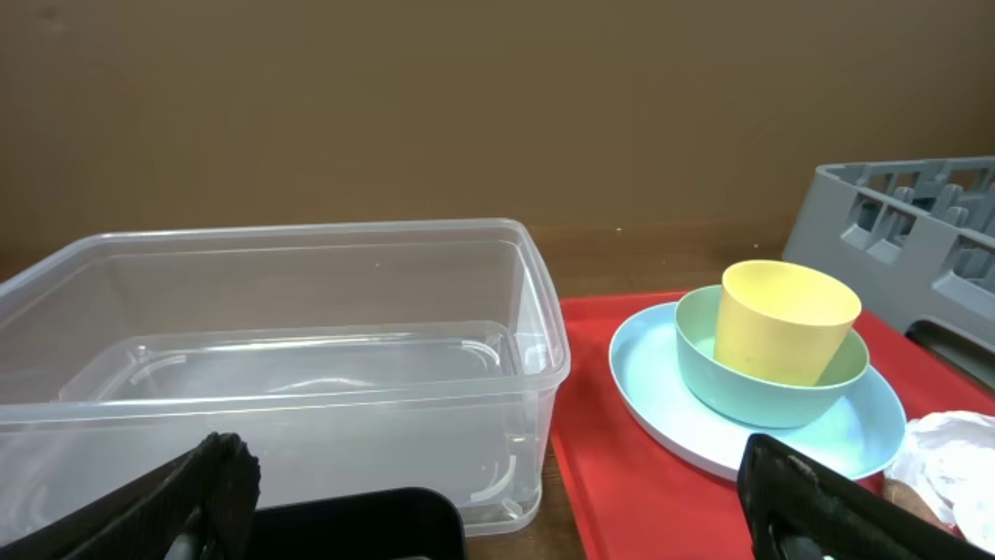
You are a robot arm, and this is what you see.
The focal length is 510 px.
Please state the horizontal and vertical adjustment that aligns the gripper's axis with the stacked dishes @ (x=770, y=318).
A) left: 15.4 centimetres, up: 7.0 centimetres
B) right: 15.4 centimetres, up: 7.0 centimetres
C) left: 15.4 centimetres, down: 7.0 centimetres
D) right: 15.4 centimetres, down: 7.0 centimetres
D) right: 15.4 centimetres, down: 7.0 centimetres
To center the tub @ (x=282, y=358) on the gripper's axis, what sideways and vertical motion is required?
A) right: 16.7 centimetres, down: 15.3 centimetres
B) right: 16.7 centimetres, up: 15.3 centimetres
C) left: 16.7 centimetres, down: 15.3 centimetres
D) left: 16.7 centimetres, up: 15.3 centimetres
C) left: 16.7 centimetres, down: 15.3 centimetres
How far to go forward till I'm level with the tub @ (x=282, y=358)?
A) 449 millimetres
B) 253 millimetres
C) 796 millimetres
B) 253 millimetres
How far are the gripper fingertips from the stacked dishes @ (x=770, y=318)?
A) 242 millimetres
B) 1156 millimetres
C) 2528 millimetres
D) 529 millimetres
A) 242 millimetres
